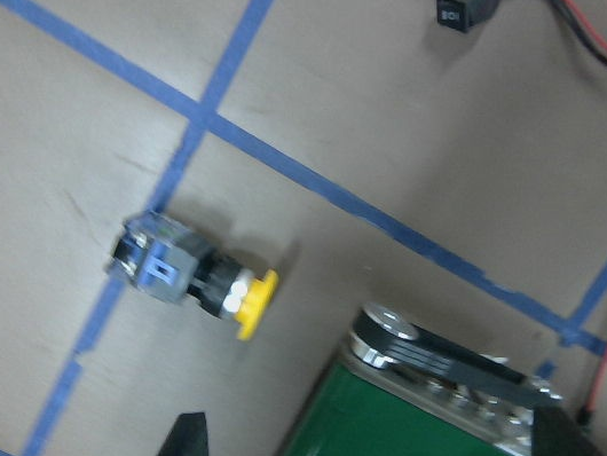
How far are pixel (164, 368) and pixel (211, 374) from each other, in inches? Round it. ~1 in
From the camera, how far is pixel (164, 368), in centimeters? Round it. ~31 cm
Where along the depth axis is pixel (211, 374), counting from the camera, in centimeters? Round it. ~31 cm
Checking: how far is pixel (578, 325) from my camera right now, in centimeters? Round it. ~30 cm
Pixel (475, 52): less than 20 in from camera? Yes
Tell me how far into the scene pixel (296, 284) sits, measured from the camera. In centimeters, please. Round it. ~30 cm
